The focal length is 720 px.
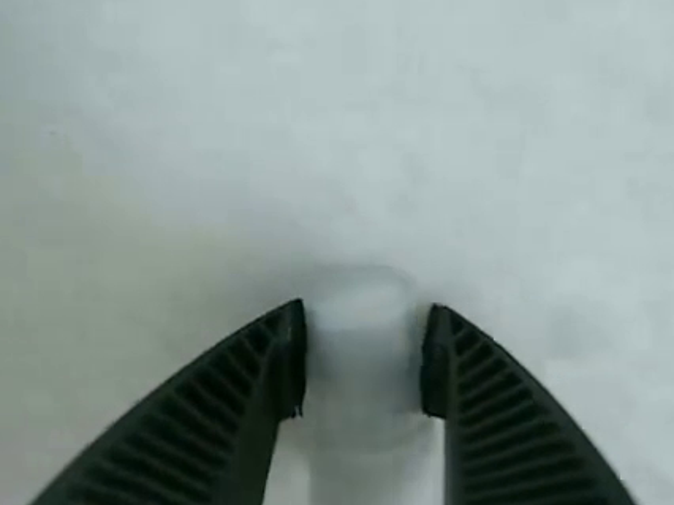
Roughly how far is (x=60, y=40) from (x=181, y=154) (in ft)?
0.083

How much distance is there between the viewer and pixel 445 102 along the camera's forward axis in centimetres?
11.2

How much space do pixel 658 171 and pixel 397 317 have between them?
0.158 ft

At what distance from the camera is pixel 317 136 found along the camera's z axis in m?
0.116

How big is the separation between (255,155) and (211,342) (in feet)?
0.124

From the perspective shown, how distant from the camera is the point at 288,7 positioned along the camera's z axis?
10.8 centimetres

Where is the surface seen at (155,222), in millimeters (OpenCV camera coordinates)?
(-32, -5, 125)

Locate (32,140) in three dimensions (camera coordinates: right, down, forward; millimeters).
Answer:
(-51, -19, 120)

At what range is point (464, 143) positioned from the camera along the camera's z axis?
115 millimetres

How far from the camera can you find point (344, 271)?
126 mm

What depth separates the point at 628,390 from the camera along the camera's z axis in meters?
0.132

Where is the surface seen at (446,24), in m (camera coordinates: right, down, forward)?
(0.016, -0.034, 0.107)

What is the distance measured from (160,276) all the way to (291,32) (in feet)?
0.162

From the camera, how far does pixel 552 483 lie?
0.301 ft

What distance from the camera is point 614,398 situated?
0.133 meters

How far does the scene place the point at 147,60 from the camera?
0.113 m

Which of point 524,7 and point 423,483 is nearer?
point 524,7

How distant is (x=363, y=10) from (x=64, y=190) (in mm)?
59

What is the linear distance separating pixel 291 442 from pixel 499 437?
53mm
